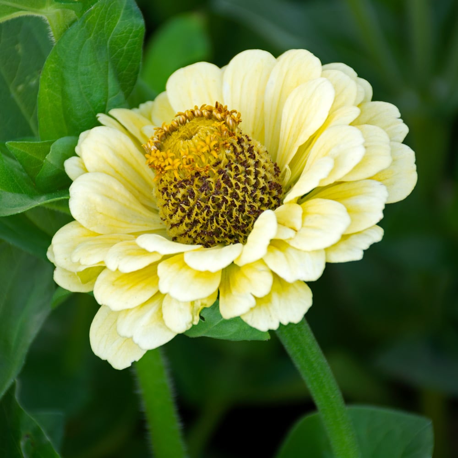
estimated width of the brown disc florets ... 0.02 m.
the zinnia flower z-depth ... 0.20 m.
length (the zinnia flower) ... 0.07 m.
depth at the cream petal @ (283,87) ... 0.20 m.
